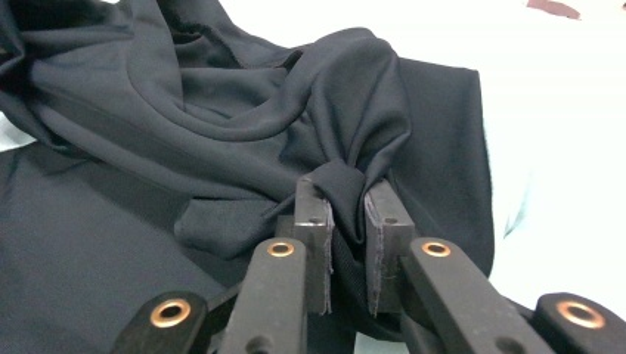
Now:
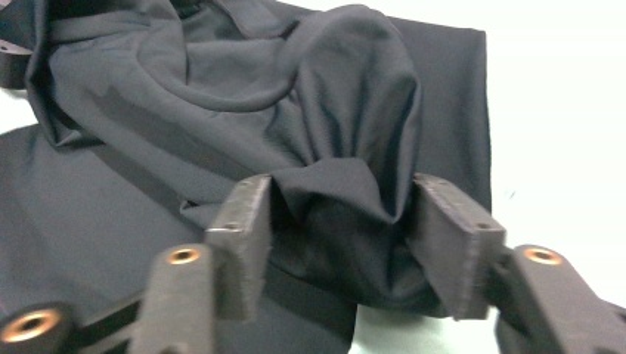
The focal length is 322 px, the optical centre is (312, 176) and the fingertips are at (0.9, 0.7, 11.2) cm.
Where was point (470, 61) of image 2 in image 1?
[465, 97]
